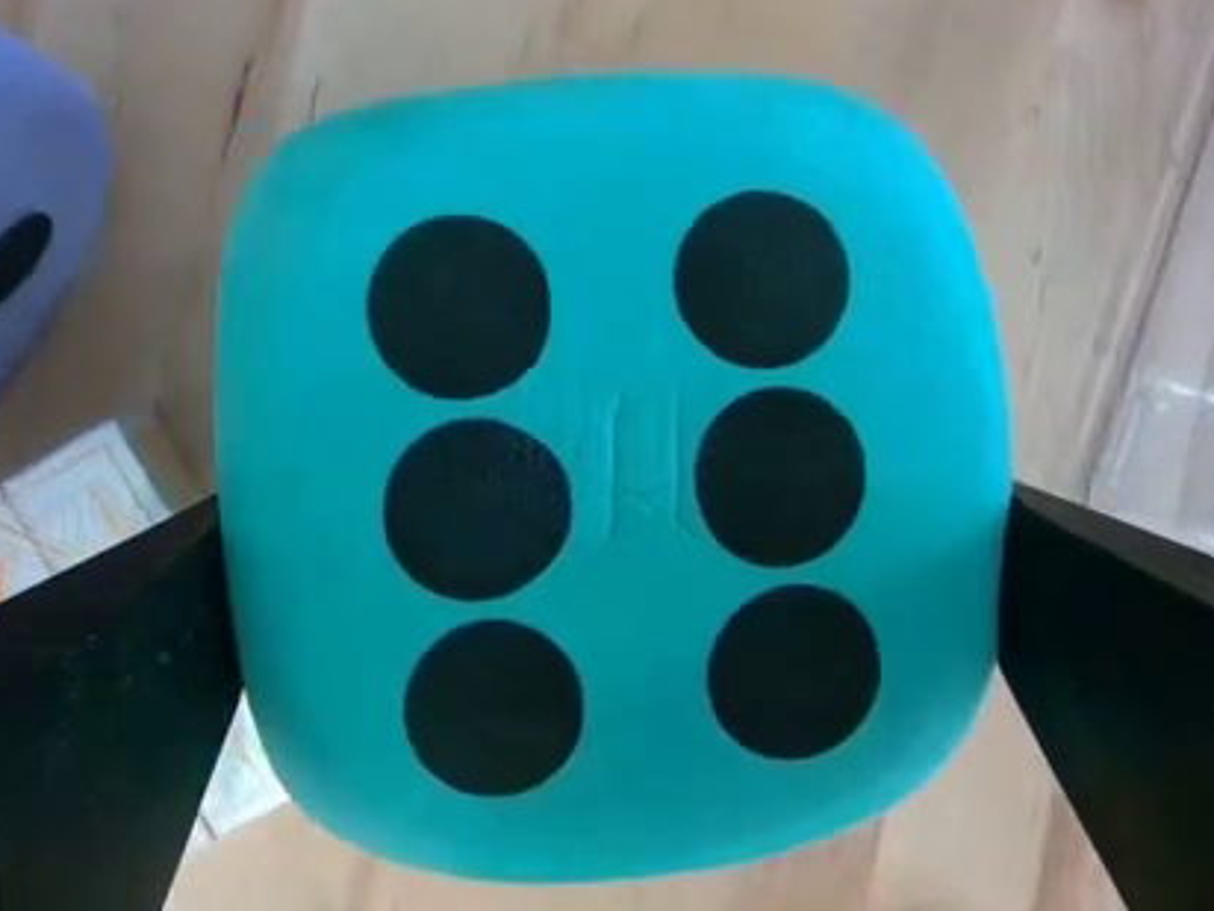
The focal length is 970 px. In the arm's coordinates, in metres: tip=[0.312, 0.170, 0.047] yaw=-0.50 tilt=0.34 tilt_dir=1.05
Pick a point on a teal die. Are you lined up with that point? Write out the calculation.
Teal die: pixel (605, 452)
Where the gripper would land: (638, 540)
Gap right in the image ≈ -0.005 m
Gap up in the image ≈ 0.011 m
Image right, in the arm's axes = (cos(yaw), sin(yaw)) = (cos(-0.50), sin(-0.50)) = (0.878, -0.479)
Image up, in the arm's axes = (-sin(yaw), cos(yaw)) = (0.479, 0.878)
Move = gap right · image right + gap up · image up = -0.005 · (0.878, -0.479) + 0.011 · (0.479, 0.878) = (0.001, 0.012) m
Goal = tip + move = (0.312, 0.170) + (0.001, 0.012) = (0.313, 0.182) m
Distance to move = √(0.001² + 0.012²) = 0.012 m
Lined up (within 0.02 m)? 0.012 < 0.02, so yes
